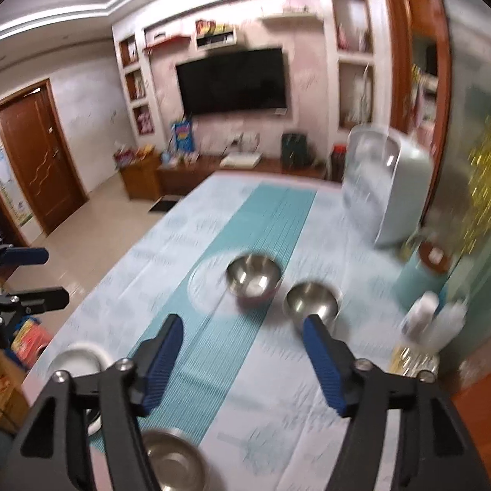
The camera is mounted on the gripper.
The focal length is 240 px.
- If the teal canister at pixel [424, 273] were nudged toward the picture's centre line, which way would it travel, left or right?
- left
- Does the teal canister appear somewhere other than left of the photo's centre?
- yes
